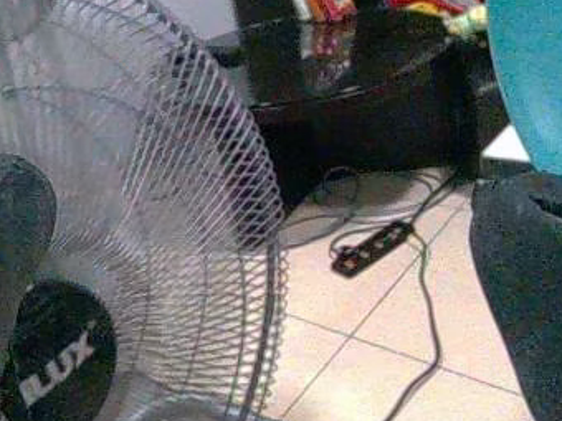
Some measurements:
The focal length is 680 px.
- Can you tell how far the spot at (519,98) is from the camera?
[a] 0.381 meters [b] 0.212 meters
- b
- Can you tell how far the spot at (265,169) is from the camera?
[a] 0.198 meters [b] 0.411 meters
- b
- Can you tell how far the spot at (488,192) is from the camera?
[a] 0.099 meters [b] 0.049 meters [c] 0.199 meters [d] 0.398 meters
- a
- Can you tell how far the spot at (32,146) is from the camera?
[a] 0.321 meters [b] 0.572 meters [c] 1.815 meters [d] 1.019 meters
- a
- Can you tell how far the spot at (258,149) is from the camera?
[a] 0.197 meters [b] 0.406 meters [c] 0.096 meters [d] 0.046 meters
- b
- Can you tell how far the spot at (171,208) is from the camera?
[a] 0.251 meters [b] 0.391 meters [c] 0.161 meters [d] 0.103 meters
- b
